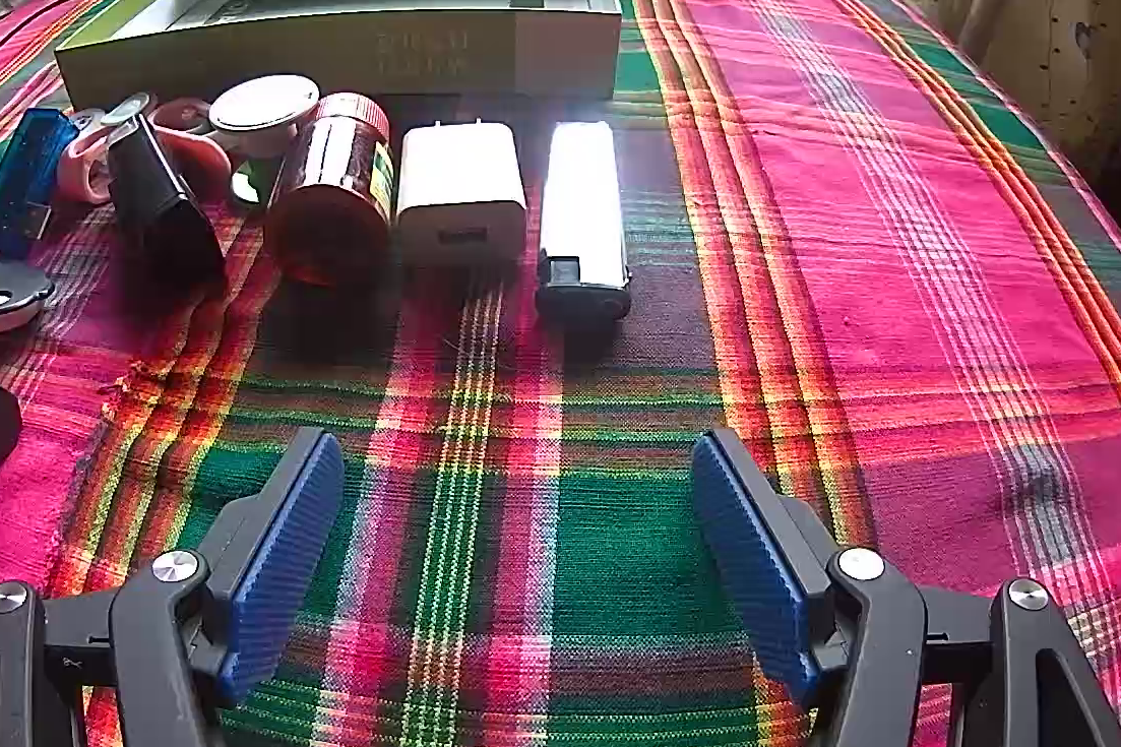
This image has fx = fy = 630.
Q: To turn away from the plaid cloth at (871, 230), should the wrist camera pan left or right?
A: left
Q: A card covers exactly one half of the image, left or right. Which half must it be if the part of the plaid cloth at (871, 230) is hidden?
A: right
